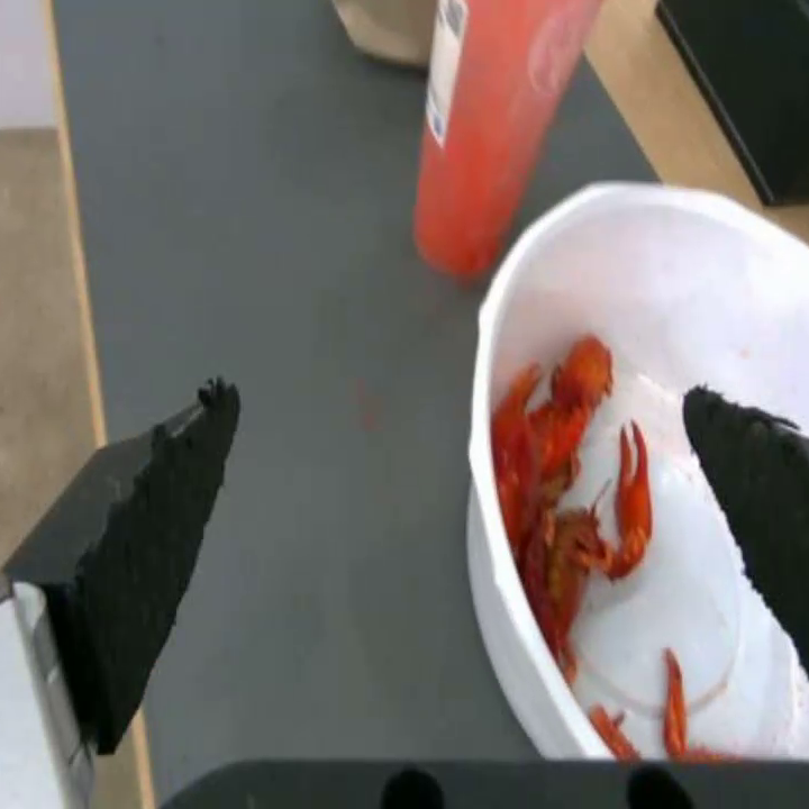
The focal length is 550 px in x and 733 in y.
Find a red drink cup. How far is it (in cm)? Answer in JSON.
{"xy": [507, 54], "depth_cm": 23.5}
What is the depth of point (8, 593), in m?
0.07
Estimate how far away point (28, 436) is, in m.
0.96
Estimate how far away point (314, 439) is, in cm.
28.3
